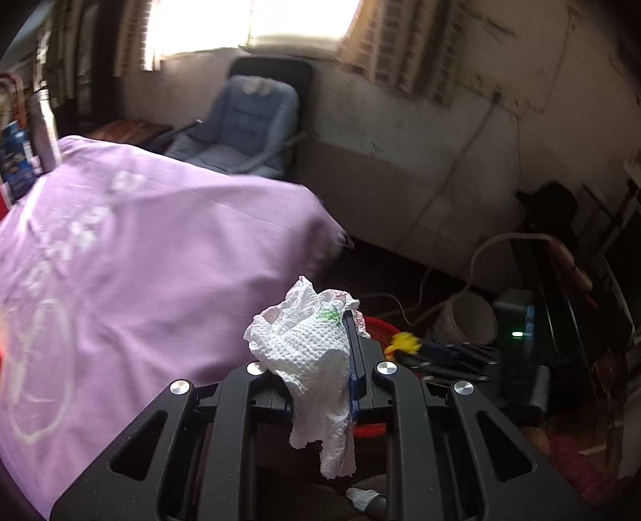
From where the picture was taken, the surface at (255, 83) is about 754 millimeters away.
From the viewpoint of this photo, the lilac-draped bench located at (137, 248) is 211 millimeters away.
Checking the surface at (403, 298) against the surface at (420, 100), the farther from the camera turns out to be the surface at (403, 298).
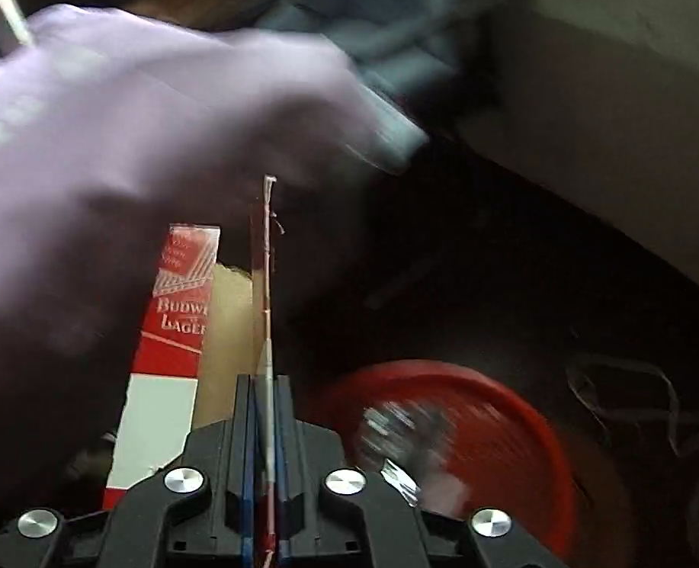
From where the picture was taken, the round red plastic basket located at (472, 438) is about 326 millimeters away.
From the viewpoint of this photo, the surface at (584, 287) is 1021 millimeters away.
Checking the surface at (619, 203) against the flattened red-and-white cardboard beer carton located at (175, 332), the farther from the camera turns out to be the surface at (619, 203).
